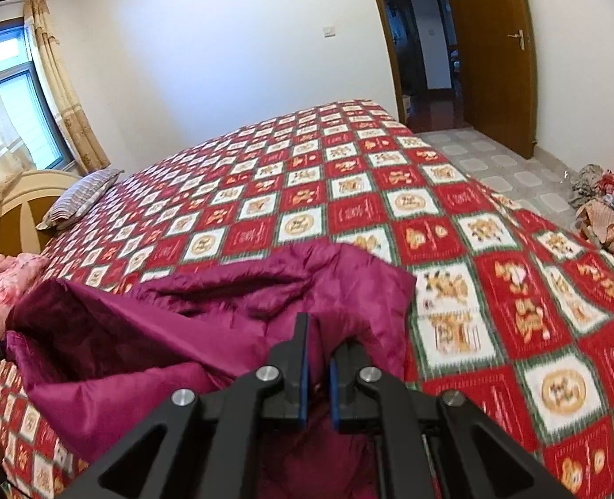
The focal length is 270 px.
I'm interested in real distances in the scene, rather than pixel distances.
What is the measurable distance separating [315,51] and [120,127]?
5.937ft

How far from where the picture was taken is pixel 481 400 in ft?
0.584

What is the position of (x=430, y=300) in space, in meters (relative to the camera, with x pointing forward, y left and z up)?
(0.278, -0.138, -0.058)

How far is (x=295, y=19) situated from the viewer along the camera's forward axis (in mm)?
1510

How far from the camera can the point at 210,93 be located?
1.816 meters

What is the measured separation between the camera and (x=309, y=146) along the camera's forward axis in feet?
2.461

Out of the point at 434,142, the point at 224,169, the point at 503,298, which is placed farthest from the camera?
the point at 434,142

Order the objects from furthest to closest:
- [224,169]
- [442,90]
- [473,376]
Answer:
[442,90] > [224,169] > [473,376]

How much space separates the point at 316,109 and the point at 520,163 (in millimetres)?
1563

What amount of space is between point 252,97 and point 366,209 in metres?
1.914

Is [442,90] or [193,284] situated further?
[442,90]

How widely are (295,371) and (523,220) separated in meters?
0.528

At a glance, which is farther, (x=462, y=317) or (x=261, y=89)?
(x=261, y=89)

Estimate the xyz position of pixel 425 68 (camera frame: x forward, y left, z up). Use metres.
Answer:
(3.017, -1.692, 2.641)

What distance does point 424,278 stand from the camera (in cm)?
30.5

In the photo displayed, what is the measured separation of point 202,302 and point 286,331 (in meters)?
0.144

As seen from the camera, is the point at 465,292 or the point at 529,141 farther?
the point at 529,141

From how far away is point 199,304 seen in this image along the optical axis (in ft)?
1.138

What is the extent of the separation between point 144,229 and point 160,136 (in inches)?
70.79

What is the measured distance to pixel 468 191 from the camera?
1.342ft

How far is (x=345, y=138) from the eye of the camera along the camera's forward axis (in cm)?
72.3

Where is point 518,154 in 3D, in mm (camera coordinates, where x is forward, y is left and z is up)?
(1569, -1667, 761)

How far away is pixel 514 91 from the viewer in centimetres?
132.1
